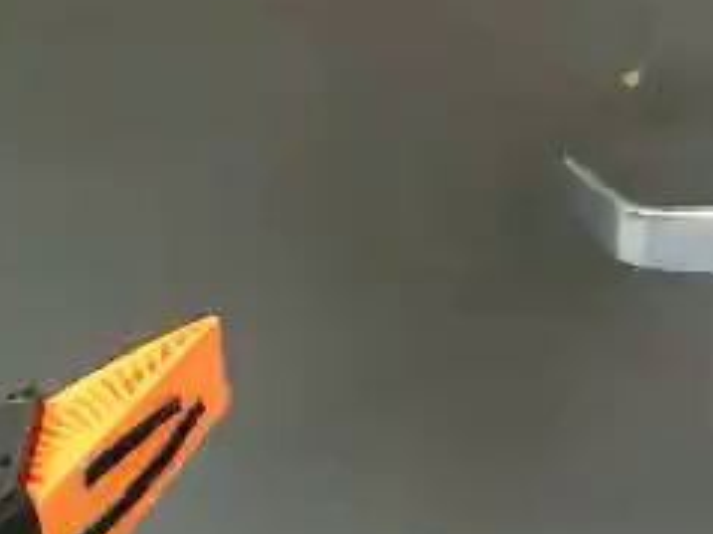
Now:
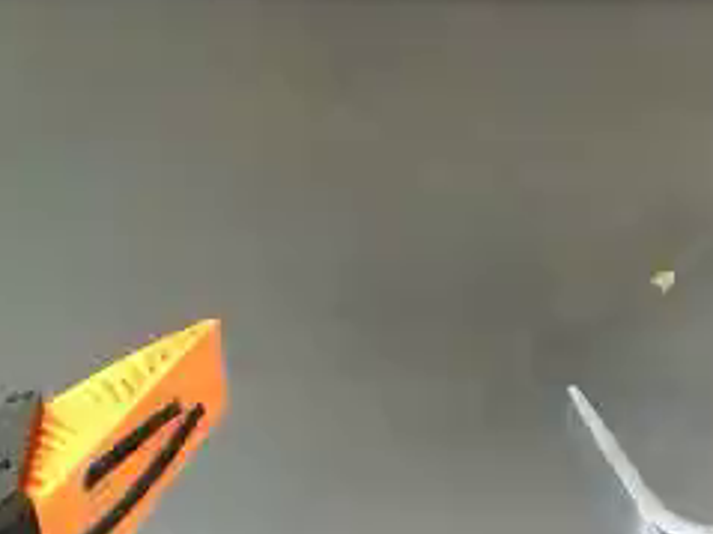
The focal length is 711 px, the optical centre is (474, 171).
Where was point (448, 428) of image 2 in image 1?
[467, 221]
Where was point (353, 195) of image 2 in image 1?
[398, 7]
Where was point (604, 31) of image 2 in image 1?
out of view
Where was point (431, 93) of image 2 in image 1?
out of view
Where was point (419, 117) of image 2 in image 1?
out of view
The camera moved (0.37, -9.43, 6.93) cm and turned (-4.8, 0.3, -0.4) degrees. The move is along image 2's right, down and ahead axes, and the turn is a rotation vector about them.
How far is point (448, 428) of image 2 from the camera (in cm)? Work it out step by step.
Match in image 1: (467, 221)
Lens distortion: small
With the camera's turn undone = (467, 221) rotated by (4.8, -0.3, 0.4) degrees = (463, 161)
Shift in y = 161 - 428 = -267 px
Pixels from centre = 161 - 171 = -10 px
Depth = (focal length * move down - pixels from centre * move ahead) / shift = (711 * (-9.43) - (-10) * 6.93) / (-267) = (-6704.73 - (-69.3)) / (-267) = -6635.43 / (-267) = 24.9 cm
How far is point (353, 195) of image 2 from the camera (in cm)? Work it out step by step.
Match in image 1: (398, 7)
Lens distortion: small
With the camera's turn undone = (398, 7) rotated by (4.8, -0.3, 0.4) degrees = (394, -58)
Shift in y = -58 - 195 = -253 px
Pixels from centre = -58 - 171 = -229 px
Depth = (focal length * move down - pixels from centre * move ahead) / shift = (711 * (-9.43) - (-229) * 6.93) / (-253) = (-6704.73 - (-1586.97)) / (-253) = -5117.76 / (-253) = 20.2 cm
